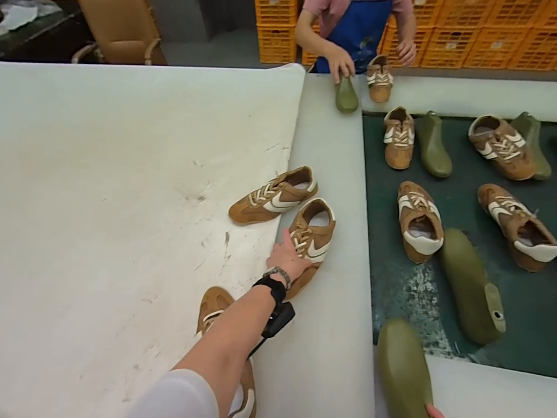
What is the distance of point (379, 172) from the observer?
0.82 meters

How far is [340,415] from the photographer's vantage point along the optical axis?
42.9 centimetres

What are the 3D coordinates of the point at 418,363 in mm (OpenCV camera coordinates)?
(252, 278, 446)

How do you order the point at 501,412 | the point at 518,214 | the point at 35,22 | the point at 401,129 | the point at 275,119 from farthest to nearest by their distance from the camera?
the point at 35,22
the point at 275,119
the point at 401,129
the point at 518,214
the point at 501,412

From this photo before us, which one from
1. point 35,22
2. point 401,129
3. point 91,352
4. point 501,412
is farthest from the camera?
point 35,22

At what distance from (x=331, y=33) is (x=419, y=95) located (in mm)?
494

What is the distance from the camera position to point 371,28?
1.13 m

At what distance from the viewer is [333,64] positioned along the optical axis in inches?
38.01

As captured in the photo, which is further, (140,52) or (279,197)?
(140,52)

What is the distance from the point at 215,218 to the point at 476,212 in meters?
0.73

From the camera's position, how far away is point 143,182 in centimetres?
72.8

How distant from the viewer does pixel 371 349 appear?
19.22 inches

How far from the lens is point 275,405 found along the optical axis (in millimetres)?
447

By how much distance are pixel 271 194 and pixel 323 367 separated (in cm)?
40.0

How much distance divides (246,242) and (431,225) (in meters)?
0.48

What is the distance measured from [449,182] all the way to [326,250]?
0.49 meters

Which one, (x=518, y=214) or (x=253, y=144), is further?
(x=253, y=144)

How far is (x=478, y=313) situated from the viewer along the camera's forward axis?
0.50 meters

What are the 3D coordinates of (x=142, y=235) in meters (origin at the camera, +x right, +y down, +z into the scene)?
(-0.357, 0.069, 0.652)

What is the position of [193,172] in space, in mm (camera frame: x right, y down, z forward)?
(-274, -118, 797)

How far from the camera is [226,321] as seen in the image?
0.33m

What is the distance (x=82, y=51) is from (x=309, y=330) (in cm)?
252.9

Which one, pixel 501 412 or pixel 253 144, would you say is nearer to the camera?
pixel 501 412
